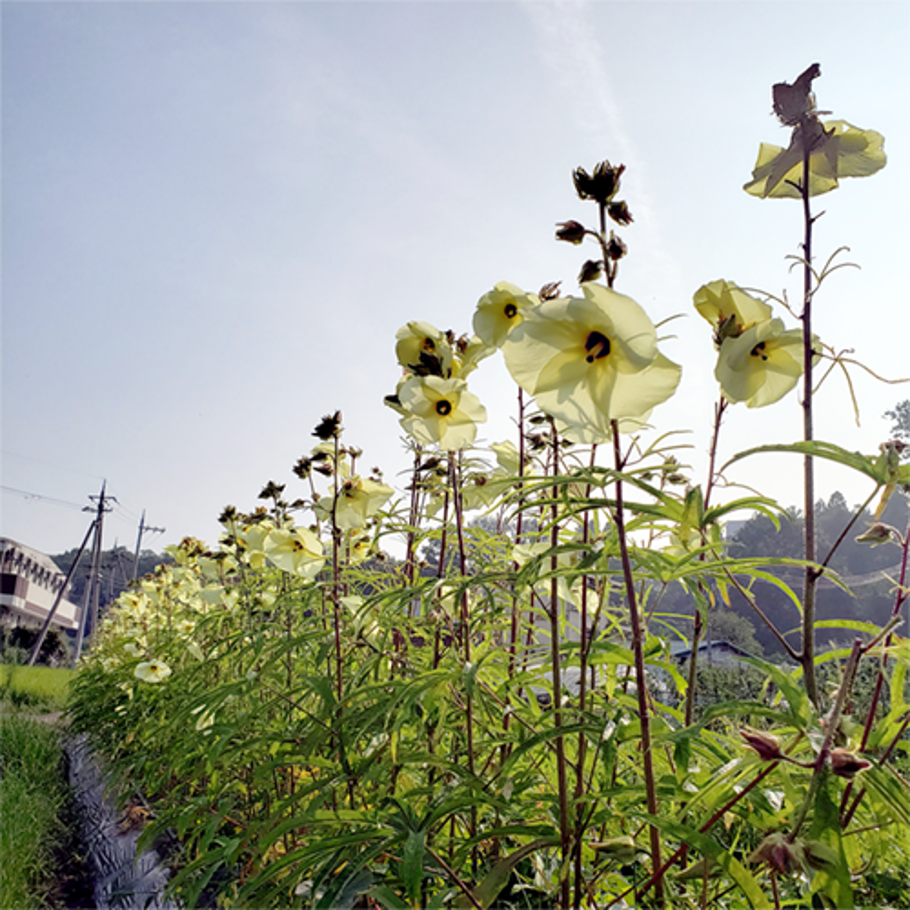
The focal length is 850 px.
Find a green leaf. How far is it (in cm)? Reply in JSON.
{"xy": [827, 454], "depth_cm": 74.7}
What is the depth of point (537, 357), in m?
0.876
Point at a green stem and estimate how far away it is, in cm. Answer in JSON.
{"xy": [810, 432], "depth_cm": 85.3}
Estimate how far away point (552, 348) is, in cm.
87.0
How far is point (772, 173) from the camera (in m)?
0.963
